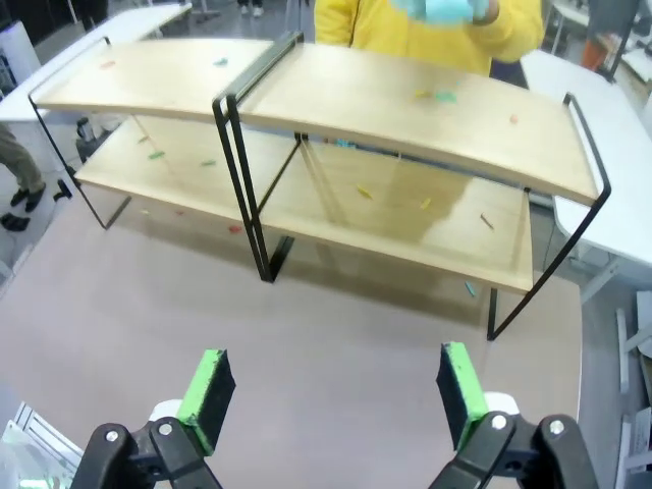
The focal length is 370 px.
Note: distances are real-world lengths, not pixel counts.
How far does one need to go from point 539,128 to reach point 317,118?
0.258 m

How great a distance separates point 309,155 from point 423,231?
0.230m

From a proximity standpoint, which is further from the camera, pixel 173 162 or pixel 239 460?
pixel 173 162

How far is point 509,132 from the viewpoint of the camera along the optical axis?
1.155 ft

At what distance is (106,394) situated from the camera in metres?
0.515

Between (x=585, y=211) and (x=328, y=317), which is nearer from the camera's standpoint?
(x=328, y=317)

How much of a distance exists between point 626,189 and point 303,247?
0.943m

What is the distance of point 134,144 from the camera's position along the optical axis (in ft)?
2.068

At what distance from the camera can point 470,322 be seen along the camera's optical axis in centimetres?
59.3

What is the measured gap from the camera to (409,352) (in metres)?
0.566

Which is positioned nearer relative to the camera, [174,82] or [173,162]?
[174,82]

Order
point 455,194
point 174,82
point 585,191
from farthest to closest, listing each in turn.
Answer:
point 455,194
point 174,82
point 585,191

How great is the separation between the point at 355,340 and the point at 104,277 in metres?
0.506

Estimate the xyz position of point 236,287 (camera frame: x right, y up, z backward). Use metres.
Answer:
(-0.157, -0.063, -0.636)

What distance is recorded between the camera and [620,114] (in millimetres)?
1056

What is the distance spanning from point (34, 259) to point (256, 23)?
3.860 metres

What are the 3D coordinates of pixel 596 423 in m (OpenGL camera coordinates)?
(1.237, -0.782, -1.218)

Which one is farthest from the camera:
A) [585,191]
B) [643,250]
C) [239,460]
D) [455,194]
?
[643,250]

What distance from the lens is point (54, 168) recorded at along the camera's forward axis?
73.76 inches

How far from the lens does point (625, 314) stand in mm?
1519

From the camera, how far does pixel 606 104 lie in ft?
3.571

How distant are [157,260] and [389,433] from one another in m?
0.525

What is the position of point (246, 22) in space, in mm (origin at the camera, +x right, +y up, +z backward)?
(-914, 2630, -3579)
